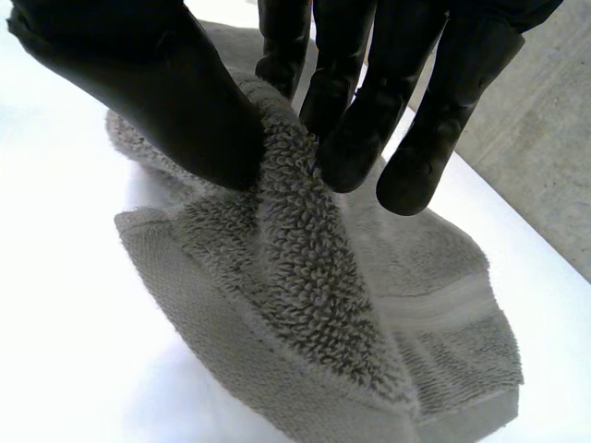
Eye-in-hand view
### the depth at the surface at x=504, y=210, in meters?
0.565 meters.

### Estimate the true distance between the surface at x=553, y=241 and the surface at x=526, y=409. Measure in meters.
0.295 meters.

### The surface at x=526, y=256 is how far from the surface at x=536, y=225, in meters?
0.081 meters.

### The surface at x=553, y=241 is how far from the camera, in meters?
0.533 meters.

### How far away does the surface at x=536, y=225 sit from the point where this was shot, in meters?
0.552 meters.

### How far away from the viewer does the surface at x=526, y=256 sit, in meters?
0.501 meters.

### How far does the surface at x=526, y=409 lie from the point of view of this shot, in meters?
0.337 meters.

